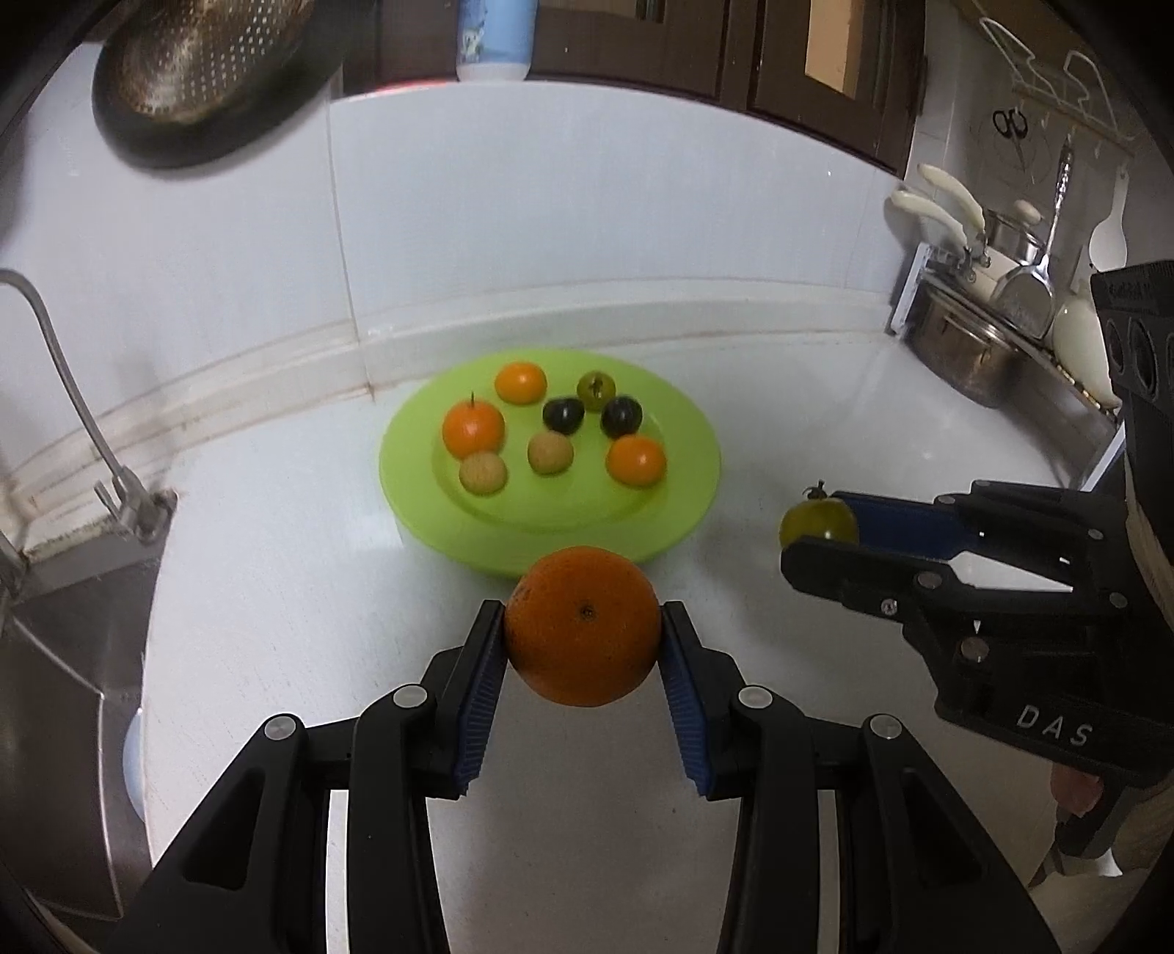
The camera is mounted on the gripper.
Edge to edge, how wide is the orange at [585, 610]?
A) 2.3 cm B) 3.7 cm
B)
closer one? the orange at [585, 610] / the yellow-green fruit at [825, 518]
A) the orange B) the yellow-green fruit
A)
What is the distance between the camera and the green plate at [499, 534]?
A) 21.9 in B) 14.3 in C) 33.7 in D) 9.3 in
D)
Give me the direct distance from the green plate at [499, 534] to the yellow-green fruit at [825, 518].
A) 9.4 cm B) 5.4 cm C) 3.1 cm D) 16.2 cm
D)
